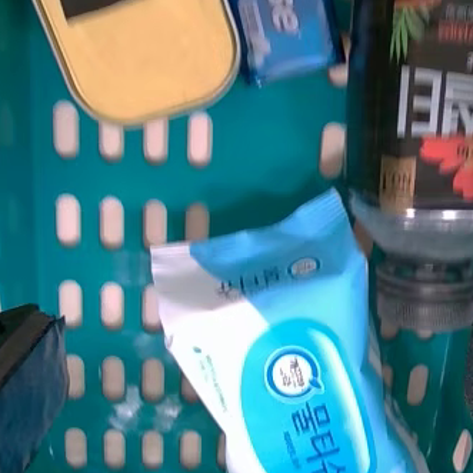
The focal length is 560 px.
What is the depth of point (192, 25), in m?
0.174
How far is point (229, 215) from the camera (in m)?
0.240
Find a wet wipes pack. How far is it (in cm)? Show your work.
Location: (313, 430)
Endpoints: (204, 407), (377, 352)
Span in the image = sqrt((377 - 204)**2 + (407 - 352)**2) = 182 px
Physical span ~ 6.9 cm
Distance from the camera = focal length * physical span / span in the image = 560 * 6.9 / 182 = 21.2 cm
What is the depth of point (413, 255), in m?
0.203
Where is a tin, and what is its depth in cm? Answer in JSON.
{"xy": [156, 59], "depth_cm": 17.5}
